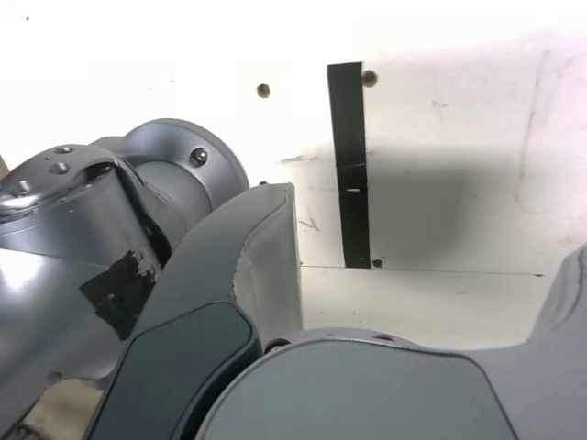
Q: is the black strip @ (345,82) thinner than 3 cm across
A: yes
